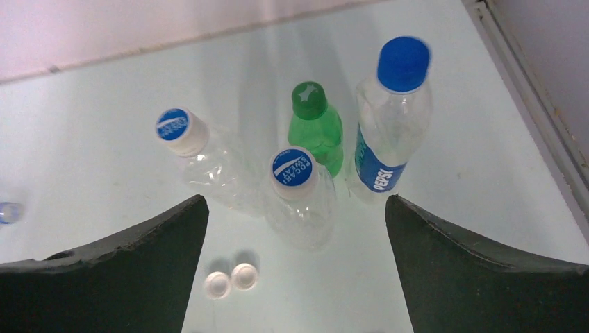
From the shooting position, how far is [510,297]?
6.0 cm

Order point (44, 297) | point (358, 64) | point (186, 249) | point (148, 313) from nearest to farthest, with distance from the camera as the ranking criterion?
point (44, 297) → point (148, 313) → point (186, 249) → point (358, 64)

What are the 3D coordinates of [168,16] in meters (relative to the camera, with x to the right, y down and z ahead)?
(-0.217, -0.255, 0.501)

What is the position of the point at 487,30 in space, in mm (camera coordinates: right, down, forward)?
(309, -222, 481)

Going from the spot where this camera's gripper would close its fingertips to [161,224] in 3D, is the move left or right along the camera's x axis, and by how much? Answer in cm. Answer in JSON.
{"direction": "left", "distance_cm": 4.7}

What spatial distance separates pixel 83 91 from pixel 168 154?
232 millimetres

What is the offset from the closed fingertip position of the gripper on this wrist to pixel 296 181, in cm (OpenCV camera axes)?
(0.1, -0.8, 4.4)

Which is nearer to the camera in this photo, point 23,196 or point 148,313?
point 148,313

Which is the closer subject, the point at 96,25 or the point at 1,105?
the point at 96,25

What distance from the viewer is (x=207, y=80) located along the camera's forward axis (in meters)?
0.50

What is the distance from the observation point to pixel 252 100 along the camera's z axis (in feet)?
1.53

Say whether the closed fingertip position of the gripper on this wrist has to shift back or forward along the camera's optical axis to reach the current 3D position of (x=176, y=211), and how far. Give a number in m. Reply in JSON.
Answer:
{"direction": "back", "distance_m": 0.029}

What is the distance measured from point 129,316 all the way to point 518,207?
1.352 feet

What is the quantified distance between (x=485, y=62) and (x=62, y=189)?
0.67 meters

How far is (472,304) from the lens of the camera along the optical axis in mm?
74

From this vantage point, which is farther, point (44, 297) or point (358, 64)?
point (358, 64)

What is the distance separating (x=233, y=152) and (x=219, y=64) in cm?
31.2

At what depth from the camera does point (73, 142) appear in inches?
18.96

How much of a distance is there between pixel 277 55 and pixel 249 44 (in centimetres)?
6.1

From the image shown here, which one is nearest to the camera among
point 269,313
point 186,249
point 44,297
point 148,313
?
point 44,297

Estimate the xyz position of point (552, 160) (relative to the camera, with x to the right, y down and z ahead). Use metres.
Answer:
(0.326, -0.008, 0.377)

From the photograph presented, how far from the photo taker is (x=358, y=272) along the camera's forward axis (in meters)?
0.35

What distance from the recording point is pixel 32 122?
51.1cm

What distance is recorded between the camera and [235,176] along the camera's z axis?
25.8 cm

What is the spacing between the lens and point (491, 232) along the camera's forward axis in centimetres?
34.6

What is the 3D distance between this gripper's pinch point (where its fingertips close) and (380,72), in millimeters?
101

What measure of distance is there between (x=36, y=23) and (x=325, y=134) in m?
0.53
